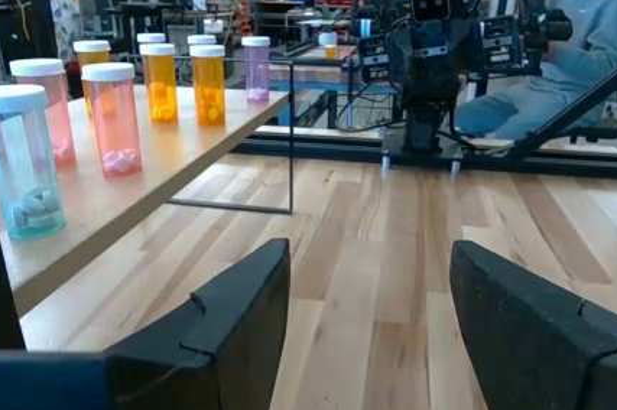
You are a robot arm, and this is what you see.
Distance and direction, both horizontal and vertical, from the gripper's aim to the white cap at (20, 97)? Roughly is fine. Write numbers in words.

left by six inches, up by one inch

The pink bottle at (107, 77), left or right of the fingertips, and how much? Roughly is fine. Write numbers in words.

left by five inches

With 3 inches more along my pointing direction, would I still be short of the white cap at (20, 97)? Answer yes or no.

yes

